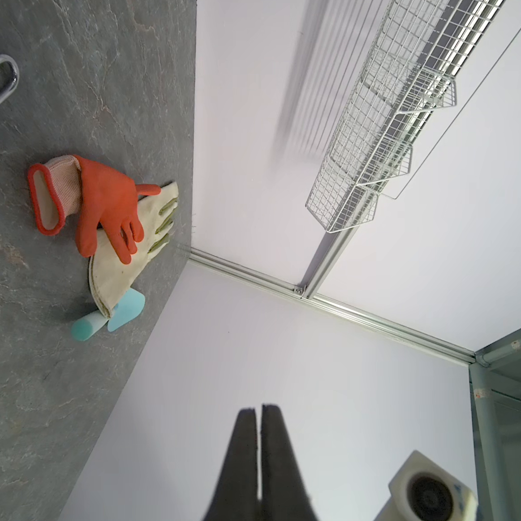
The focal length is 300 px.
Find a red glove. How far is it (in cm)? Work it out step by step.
Position in the image: (110, 191)
Edge pixels: (87, 257), (118, 171)
Size in the image = sqrt((118 - 87)^2 + (257 - 171)^2) = 91 px
Real size: about 9.5 cm
Depth = focal length * real size / size in the image = 300 * 9.5 / 91 = 31.3 cm
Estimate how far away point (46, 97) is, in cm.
24.6
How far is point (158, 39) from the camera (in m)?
0.38
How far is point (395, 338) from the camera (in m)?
0.97
